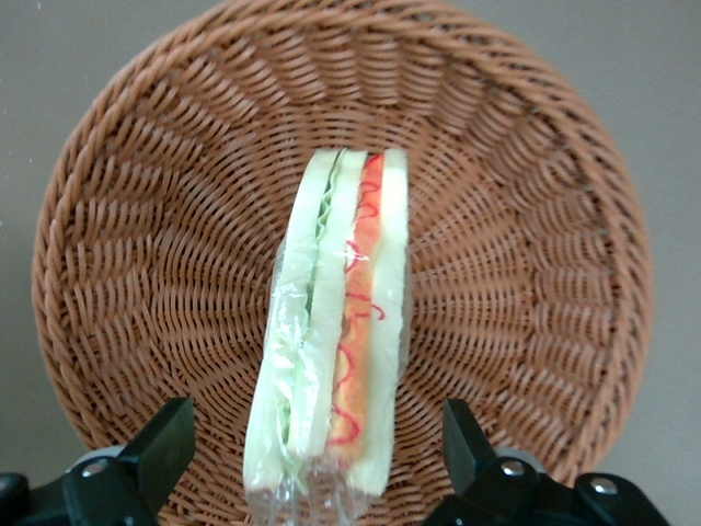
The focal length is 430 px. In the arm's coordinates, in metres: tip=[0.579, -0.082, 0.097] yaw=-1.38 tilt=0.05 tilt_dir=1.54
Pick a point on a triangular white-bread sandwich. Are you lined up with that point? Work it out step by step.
Triangular white-bread sandwich: at (334, 340)
Where the gripper would land: (321, 404)
Offset right in the picture ≈ 0.006 m
Offset up in the picture ≈ 0.029 m
Picture right, in the arm's axes = (cos(yaw), sin(yaw)) = (cos(-1.38), sin(-1.38)) = (0.190, -0.982)
Picture up, in the arm's axes = (-sin(yaw), cos(yaw)) = (0.982, 0.190)
Move = offset right · picture right + offset up · picture up = 0.006 · (0.190, -0.982) + 0.029 · (0.982, 0.190) = (0.030, 0.000) m
New position = tip + move = (0.579, -0.082) + (0.030, 0.000) = (0.609, -0.082) m
Length of the move = √(0.030² + 0.000²) = 0.030 m
Lined up (within 0.02 m)? 0.030 ≥ 0.02, so no
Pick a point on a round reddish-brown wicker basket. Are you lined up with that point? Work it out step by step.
Round reddish-brown wicker basket: at (526, 208)
Where the gripper would land: (321, 404)
Offset right in the picture ≈ 0.099 m
Offset up in the picture ≈ 0.073 m
Picture right, in the arm's axes = (cos(yaw), sin(yaw)) = (cos(-1.38), sin(-1.38)) = (0.190, -0.982)
Picture up, in the arm's axes = (-sin(yaw), cos(yaw)) = (0.982, 0.190)
Move = offset right · picture right + offset up · picture up = 0.099 · (0.190, -0.982) + 0.073 · (0.982, 0.190) = (0.090, -0.083) m
New position = tip + move = (0.579, -0.082) + (0.090, -0.083) = (0.669, -0.165) m
Length of the move = √(0.090² + (-0.083)²) = 0.122 m
Lined up (within 0.02 m)? 0.122 ≥ 0.02, so no
